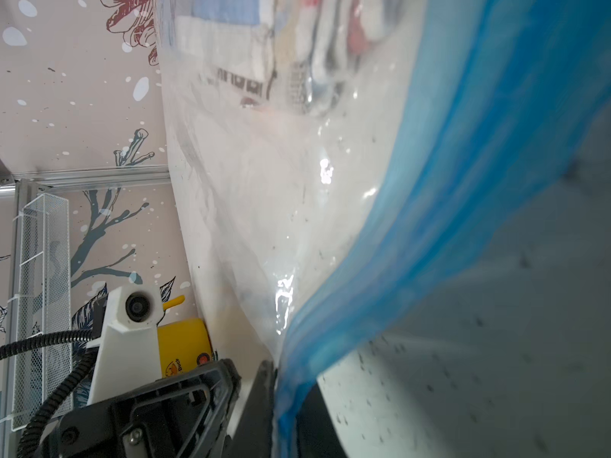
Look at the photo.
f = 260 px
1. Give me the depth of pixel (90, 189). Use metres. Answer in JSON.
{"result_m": 0.698}
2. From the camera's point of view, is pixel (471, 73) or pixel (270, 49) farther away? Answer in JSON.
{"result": "pixel (270, 49)"}
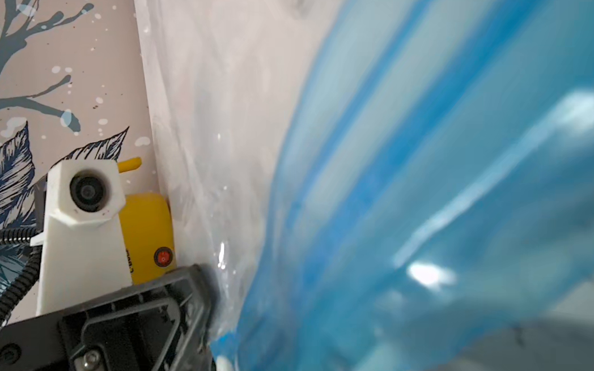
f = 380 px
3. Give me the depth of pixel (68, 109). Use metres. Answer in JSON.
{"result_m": 0.641}
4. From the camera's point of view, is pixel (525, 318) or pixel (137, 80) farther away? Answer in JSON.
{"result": "pixel (137, 80)"}
